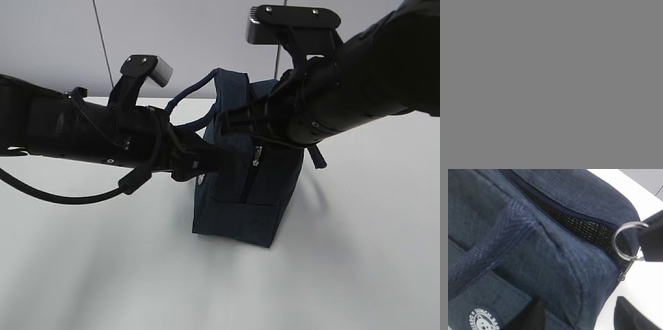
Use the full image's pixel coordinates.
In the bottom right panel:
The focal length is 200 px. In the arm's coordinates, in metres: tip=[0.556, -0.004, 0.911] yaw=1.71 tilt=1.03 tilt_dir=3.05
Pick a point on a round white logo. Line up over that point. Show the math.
Round white logo: pixel (485, 323)
Going straight down, the gripper lands at: (580, 316)
Offset right in the picture: about -0.057 m
Offset up in the picture: about 0.012 m (measured in the arm's xy plane; from this camera angle, the point appears below the landing spot)
Picture right, in the arm's axes = (cos(yaw), sin(yaw)) = (cos(1.71), sin(1.71)) = (-0.139, 0.990)
Picture up, in the arm's axes = (-sin(yaw), cos(yaw)) = (-0.990, -0.139)
Move = offset right * picture right + offset up * picture up = -0.057 * (-0.139, 0.990) + 0.012 * (-0.990, -0.139) = (-0.004, -0.058) m
New position = tip + move = (0.556, -0.004) + (-0.004, -0.058) = (0.552, -0.062) m
Length of the move = sqrt((-0.004)^2 + (-0.058)^2) = 0.058 m
Lined up before moving (within 0.02 m)? 0.058 >= 0.02, so no
